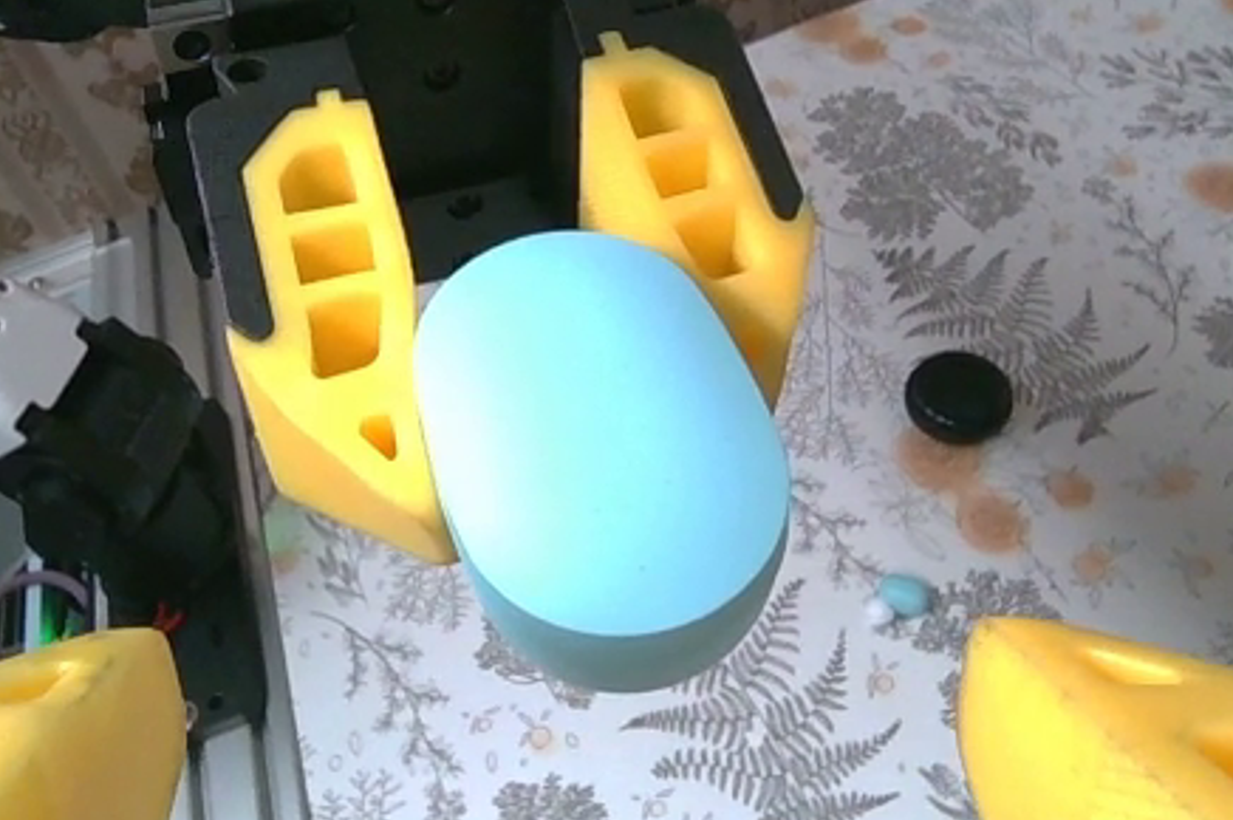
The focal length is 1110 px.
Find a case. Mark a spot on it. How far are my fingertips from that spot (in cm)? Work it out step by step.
Where the fingertips would meet: at (570, 677), depth ≈ 9.3 cm
Case: at (592, 456), depth ≈ 12.5 cm
Forward = object depth − fingertip depth = 12.5 − 9.3 = 3.2 cm
Right of the fingertips ≈ 0.3 cm
Down from the fingertips ≈ -1.3 cm
Straight-line distance = √(forward² + right² + down²) = √(3.2² + 0.3² + (-1.3)²) = 3.5 cm
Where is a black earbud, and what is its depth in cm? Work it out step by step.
Location: (957, 400)
Edges: (906, 398), (1013, 398)
Size in pixels = 1013 − 906 = 107 px
Physical size ≈ 4.9 cm
Distance from the camera = focal length × physical size ÷ size in pixels = 1110 × 4.9 ÷ 107 = 50.8 cm
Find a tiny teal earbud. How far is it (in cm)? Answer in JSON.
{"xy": [897, 589], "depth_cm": 46.5}
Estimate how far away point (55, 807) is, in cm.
7.2
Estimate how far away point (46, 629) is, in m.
0.56
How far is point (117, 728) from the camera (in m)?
0.08
